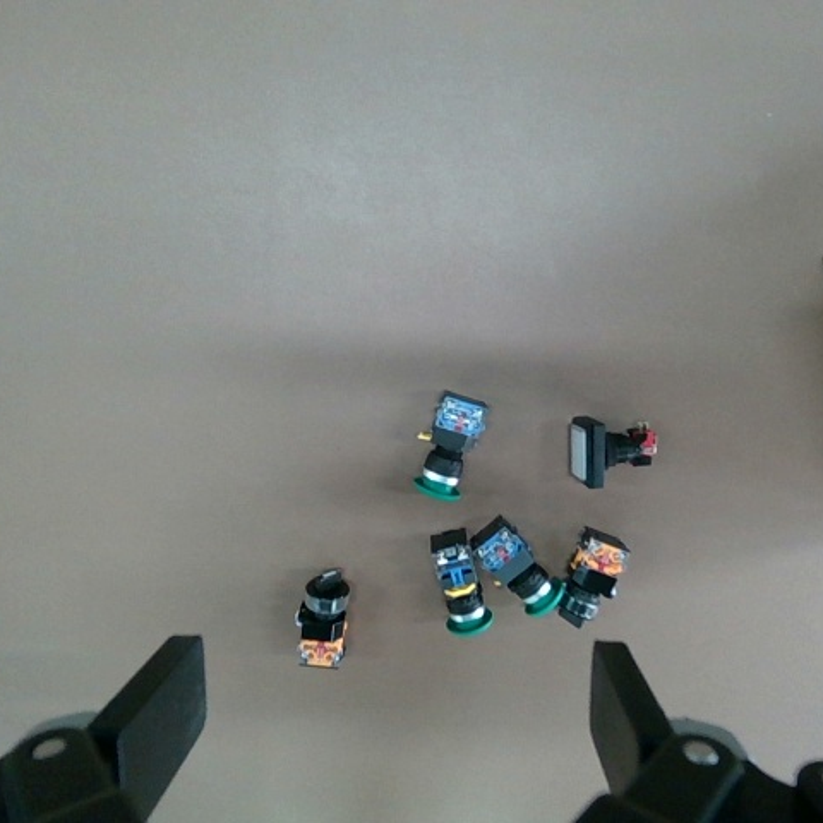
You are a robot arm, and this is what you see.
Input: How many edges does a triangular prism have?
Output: Nine edges
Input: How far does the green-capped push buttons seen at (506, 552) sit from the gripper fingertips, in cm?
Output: 35.6cm
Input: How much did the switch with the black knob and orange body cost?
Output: I can't tell its price from the photo.
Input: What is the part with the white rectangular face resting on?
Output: It is lying on the plain greyish-beige surface.
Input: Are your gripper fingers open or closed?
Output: Open, spread apart
